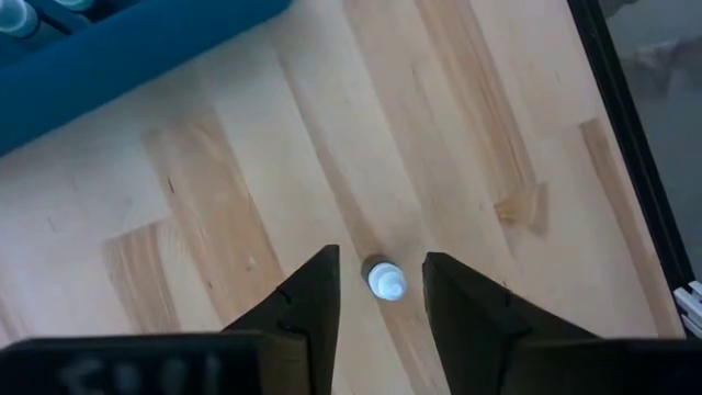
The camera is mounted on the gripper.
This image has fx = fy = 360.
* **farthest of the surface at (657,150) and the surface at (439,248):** the surface at (657,150)
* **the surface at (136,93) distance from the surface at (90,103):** 1 in
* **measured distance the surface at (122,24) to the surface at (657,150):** 13 in
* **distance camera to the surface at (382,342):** 8 in
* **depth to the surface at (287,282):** 3 in
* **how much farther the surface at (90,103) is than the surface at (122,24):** 2 in
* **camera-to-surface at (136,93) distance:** 8 in
